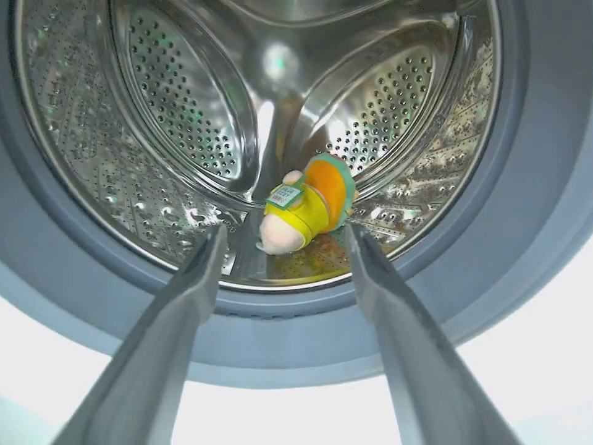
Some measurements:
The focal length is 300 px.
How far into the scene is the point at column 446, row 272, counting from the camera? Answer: The camera is 19 cm from the point at column 446, row 272.
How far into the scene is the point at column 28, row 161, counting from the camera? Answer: The camera is 20 cm from the point at column 28, row 161.
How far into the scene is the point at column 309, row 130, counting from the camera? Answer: The camera is 50 cm from the point at column 309, row 130.
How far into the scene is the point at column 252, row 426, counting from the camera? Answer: The camera is 27 cm from the point at column 252, row 426.
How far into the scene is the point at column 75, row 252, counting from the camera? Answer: The camera is 22 cm from the point at column 75, row 252.
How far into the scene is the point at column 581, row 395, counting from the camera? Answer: The camera is 19 cm from the point at column 581, row 395.
